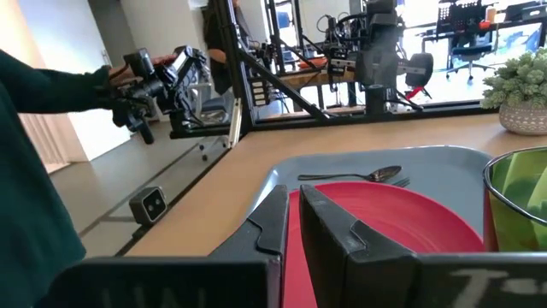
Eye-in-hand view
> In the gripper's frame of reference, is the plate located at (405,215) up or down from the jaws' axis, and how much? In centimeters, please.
Move 13.1cm down.
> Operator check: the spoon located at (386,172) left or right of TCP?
Going by the photo, right.
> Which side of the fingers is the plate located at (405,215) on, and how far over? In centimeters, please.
Probably 15.1cm right.
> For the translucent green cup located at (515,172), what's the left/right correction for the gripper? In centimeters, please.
About 11.6cm right.
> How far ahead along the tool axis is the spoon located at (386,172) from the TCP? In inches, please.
Around 12.9in forward.
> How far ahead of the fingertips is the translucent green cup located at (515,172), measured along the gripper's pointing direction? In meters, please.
0.035m forward.
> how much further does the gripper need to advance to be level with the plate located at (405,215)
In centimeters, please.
I'd say 19.4cm.
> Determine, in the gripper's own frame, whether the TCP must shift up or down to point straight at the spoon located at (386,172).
Move down.
